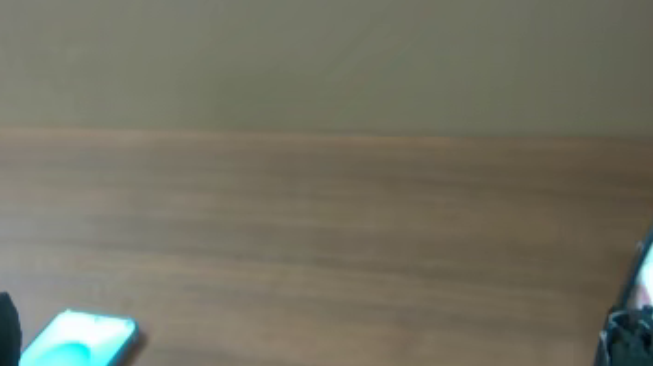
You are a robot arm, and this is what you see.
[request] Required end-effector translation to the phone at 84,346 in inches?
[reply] Left by 6.0 inches, down by 9.4 inches and forward by 8.9 inches
